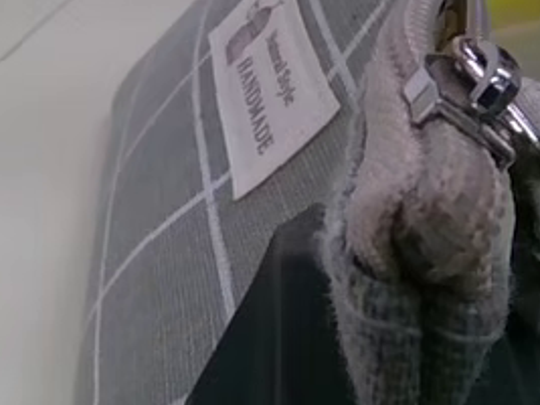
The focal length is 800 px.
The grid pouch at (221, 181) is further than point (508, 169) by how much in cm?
7.5 cm
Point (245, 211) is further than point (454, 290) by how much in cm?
7.4 cm
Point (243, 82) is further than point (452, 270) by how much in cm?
9.5 cm
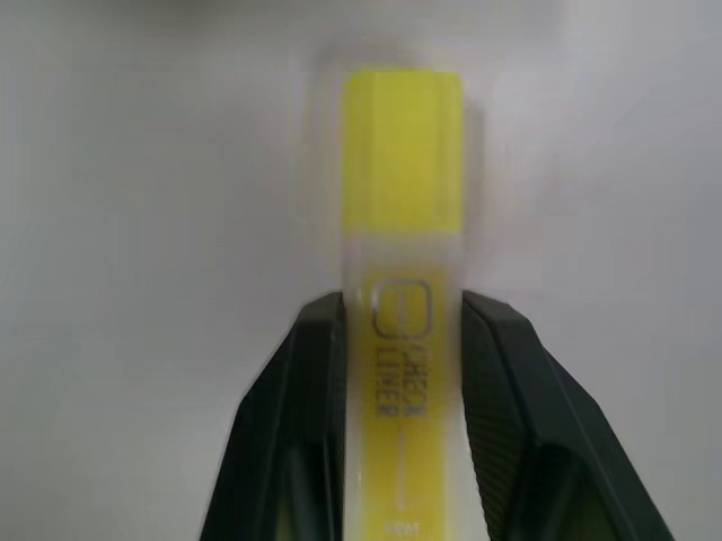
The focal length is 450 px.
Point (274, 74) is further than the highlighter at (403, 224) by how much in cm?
2.4 cm
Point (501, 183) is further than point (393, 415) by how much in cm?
2.5 cm
